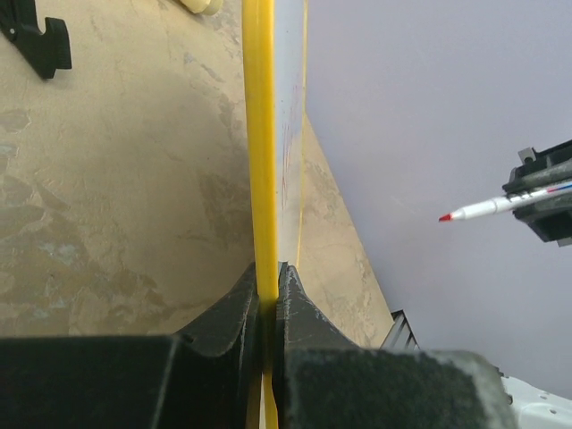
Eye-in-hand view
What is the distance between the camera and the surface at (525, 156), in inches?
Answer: 10.6 inches
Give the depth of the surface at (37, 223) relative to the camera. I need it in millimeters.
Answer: 205 millimeters
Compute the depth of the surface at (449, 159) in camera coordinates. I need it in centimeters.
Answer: 62.6 centimeters
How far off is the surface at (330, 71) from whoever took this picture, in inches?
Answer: 27.8 inches
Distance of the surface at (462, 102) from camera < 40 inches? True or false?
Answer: true
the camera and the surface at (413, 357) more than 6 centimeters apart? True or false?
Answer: false
